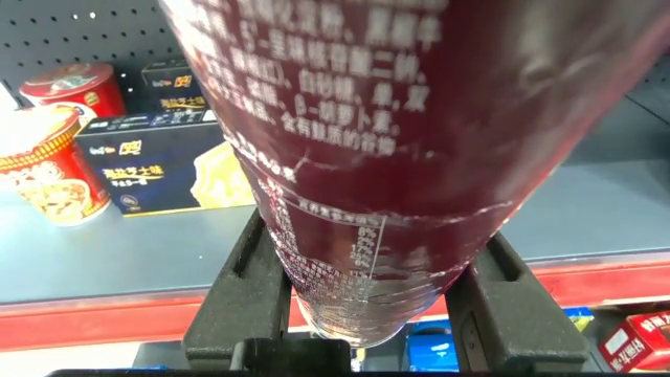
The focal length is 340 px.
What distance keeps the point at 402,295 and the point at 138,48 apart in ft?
1.585

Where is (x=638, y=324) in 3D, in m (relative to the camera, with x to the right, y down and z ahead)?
(0.497, 0.217, 0.563)

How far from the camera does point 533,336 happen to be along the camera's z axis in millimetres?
68

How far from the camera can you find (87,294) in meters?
0.299

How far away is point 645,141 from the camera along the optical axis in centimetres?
43.6

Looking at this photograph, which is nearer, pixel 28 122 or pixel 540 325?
pixel 540 325

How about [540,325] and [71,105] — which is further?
[71,105]

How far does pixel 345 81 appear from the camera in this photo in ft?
0.111

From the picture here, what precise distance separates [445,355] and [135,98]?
577mm

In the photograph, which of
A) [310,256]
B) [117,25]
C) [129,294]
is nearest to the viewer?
[310,256]

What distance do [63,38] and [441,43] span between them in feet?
1.779

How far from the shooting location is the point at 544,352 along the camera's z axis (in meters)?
0.065

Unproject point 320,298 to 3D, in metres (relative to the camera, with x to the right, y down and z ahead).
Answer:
(-0.004, 0.027, 0.086)

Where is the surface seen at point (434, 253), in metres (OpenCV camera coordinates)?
(0.018, 0.011, 0.061)

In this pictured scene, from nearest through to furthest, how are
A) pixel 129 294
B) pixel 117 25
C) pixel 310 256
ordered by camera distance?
pixel 310 256, pixel 129 294, pixel 117 25

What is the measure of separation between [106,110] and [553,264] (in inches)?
19.88

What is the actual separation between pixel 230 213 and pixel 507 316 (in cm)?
32.7

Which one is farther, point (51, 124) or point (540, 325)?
point (51, 124)

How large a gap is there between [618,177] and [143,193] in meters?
0.515

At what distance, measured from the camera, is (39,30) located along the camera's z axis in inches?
16.08

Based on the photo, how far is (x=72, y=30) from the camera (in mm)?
411

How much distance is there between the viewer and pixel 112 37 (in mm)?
418

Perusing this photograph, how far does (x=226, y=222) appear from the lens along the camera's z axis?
0.355 meters
